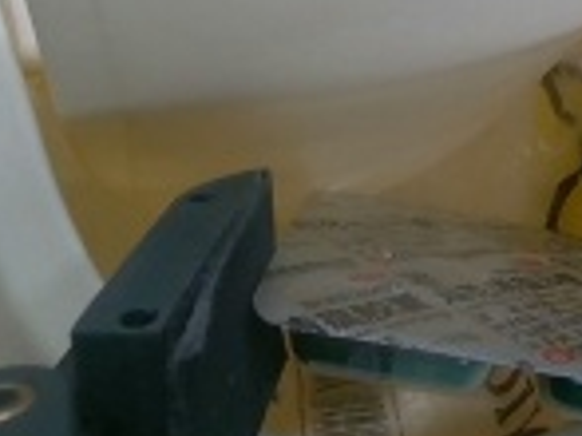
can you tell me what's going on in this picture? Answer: a dark gripper finger is next to a silvery printed pack with teal parts underneath, with yellowish and white surfaces behind it.
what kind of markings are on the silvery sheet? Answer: it has rows of small, blurry dark print with a few reddish marks.
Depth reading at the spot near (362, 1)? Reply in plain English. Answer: Roughly 3.9 inches.
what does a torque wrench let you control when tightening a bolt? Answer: how much turning force is applied
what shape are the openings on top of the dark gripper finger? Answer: small and round
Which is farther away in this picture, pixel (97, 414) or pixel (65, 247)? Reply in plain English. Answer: The more distant is pixel (65, 247).
